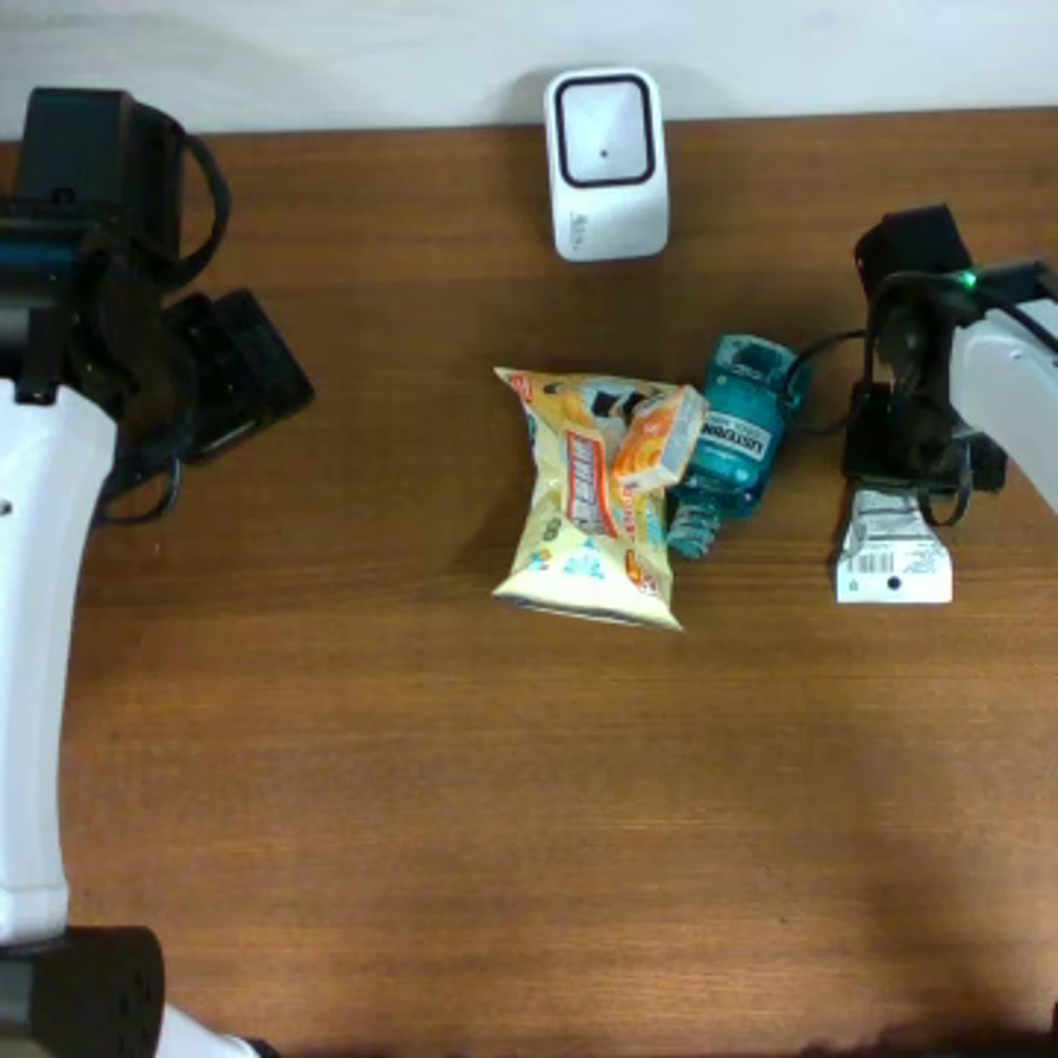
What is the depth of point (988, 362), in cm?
64.8
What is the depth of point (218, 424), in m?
0.63
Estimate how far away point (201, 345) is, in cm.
63.0
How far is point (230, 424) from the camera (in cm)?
62.7
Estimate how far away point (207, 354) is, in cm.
63.0
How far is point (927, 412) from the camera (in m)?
0.76
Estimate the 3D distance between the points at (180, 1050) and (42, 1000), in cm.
21.2
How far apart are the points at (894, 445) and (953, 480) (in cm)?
4.8
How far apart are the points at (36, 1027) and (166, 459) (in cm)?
29.0
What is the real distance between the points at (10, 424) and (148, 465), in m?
0.19
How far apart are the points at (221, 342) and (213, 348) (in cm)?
0.5
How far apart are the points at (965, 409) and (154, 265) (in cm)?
39.3
